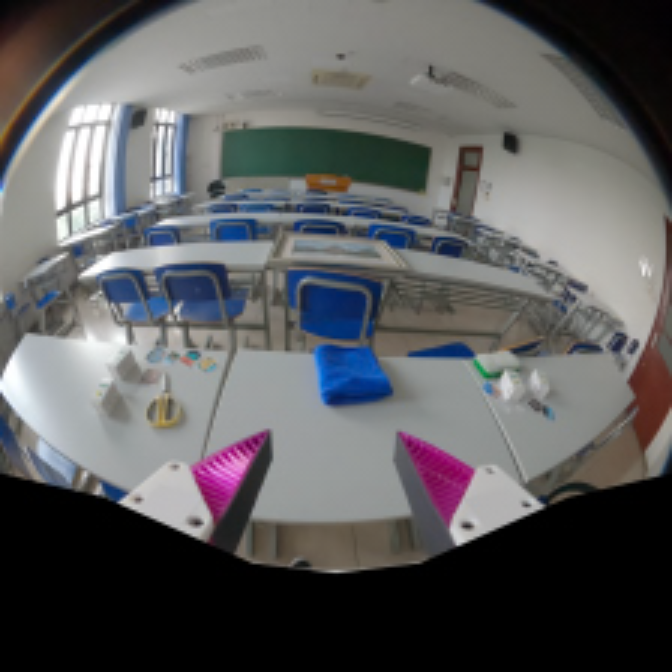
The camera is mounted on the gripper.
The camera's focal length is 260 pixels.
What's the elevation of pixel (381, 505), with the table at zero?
It's 0.0 centimeters up.
